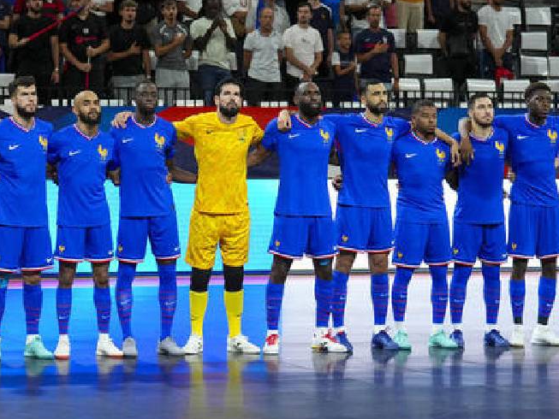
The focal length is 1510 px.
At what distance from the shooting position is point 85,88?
782 inches

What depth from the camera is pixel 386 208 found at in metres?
13.7

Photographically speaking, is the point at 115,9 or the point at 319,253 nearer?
the point at 319,253

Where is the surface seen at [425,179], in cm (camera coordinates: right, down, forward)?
(132, -27, 1369)

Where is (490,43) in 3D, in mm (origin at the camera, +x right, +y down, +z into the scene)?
(3225, -2541, 23203)

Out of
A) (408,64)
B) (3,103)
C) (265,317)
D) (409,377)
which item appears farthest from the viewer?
(408,64)

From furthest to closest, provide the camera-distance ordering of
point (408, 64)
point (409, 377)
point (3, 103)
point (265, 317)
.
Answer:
point (408, 64)
point (3, 103)
point (265, 317)
point (409, 377)

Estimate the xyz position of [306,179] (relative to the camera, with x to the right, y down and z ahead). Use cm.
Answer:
(23, -27, 1339)

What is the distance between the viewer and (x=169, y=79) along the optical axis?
20.6m

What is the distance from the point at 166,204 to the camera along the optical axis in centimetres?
1334

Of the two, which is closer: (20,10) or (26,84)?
(26,84)

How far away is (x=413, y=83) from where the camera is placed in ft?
72.3

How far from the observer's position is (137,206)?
13236 millimetres

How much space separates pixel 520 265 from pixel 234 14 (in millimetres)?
8676

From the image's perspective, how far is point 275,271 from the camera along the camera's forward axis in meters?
13.5

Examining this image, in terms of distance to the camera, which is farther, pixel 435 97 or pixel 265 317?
pixel 435 97

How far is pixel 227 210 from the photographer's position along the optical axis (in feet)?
43.7

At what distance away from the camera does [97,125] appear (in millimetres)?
13131

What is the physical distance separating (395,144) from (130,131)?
2.40m

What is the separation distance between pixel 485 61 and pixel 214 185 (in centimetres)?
1110

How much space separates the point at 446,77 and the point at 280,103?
3.73 meters

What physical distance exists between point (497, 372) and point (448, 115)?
876 centimetres

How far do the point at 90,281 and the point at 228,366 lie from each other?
25.2ft
